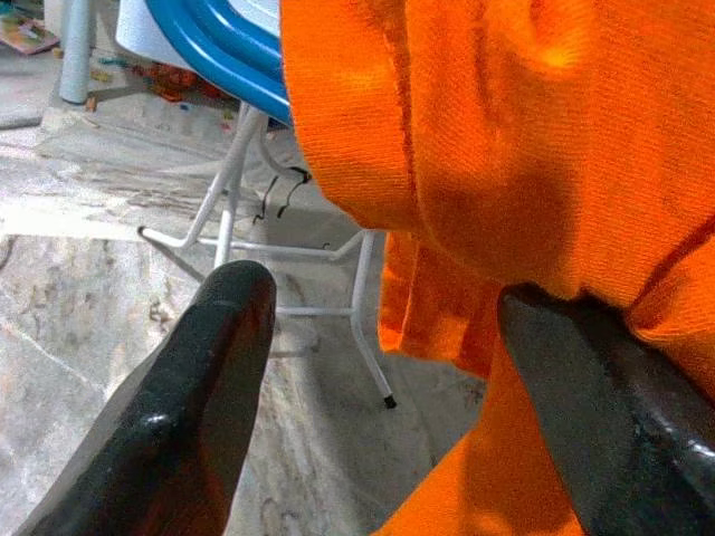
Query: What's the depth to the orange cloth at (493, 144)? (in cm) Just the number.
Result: 6.4
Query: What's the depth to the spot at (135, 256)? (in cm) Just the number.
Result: 103.3
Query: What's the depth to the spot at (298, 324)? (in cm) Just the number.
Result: 108.0
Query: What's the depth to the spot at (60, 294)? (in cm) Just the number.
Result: 90.3
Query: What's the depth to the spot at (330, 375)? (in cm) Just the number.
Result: 100.9
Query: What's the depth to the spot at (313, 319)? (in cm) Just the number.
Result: 111.0
